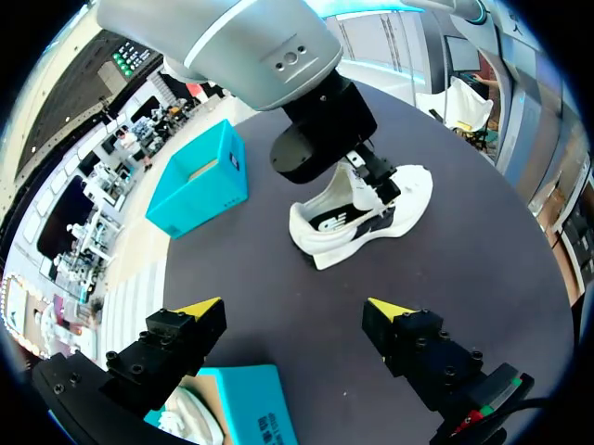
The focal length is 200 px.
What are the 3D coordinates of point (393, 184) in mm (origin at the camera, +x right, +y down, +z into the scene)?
(102, -44, 184)

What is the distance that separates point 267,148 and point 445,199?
56.3cm

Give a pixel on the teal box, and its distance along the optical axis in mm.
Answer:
(200, 181), 435 mm

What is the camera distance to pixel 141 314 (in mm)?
1536

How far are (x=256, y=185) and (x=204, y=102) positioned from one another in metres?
7.436

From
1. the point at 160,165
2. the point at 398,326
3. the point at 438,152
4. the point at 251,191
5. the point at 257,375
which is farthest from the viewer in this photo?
the point at 160,165

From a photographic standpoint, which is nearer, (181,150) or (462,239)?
(462,239)

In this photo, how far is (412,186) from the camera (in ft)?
0.926

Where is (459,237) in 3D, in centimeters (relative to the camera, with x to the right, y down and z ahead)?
(29.9, 2.0, 26.5)

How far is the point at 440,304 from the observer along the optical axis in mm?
228

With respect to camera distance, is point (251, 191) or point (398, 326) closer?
point (398, 326)

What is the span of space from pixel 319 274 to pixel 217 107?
6.710 metres

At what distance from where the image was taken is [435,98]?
966 mm

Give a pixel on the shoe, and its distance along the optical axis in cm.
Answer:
(371, 218), 28.0 cm

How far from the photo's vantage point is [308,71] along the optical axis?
94 millimetres

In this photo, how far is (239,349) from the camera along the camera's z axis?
30.6 cm

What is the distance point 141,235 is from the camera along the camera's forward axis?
2483 millimetres

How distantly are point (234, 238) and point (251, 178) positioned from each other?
0.689ft

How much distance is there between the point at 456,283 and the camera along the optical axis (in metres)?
0.232
